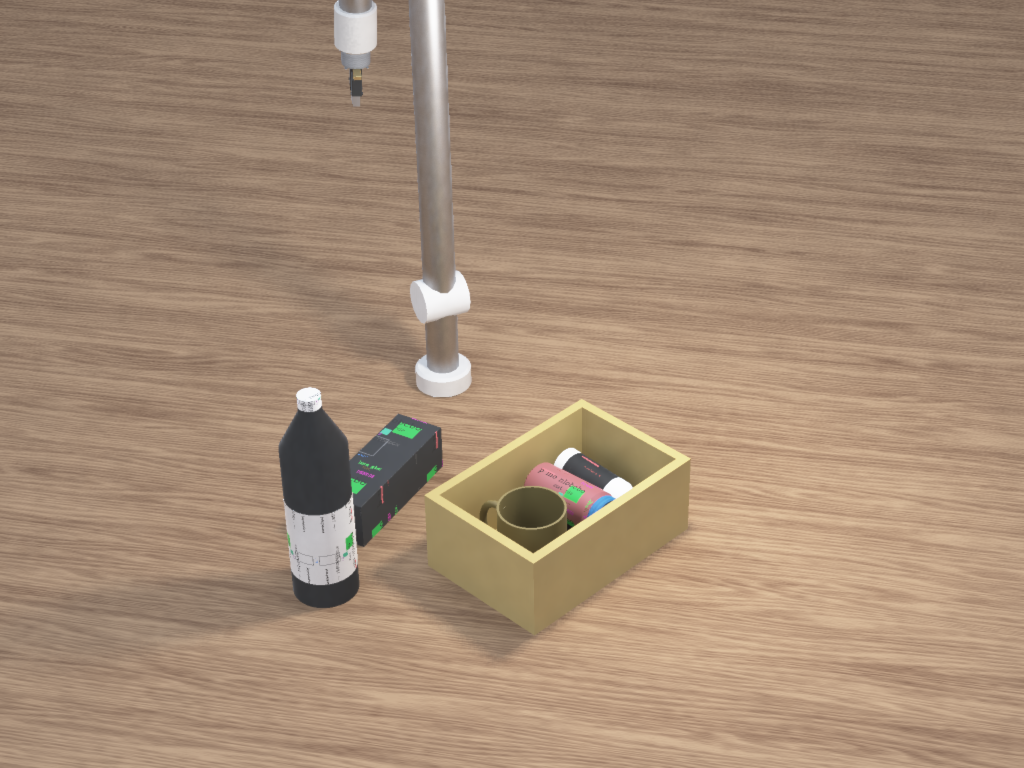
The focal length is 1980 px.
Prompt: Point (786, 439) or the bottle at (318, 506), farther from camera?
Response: point (786, 439)

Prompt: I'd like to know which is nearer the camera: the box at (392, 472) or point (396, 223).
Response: box at (392, 472)

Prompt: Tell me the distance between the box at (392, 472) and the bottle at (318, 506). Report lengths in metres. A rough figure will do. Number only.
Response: 0.2

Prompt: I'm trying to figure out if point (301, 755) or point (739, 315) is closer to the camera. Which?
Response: point (301, 755)

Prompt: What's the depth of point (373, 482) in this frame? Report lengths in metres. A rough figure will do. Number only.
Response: 2.7

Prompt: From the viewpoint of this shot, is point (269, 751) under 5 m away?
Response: yes

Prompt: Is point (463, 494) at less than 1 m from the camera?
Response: no

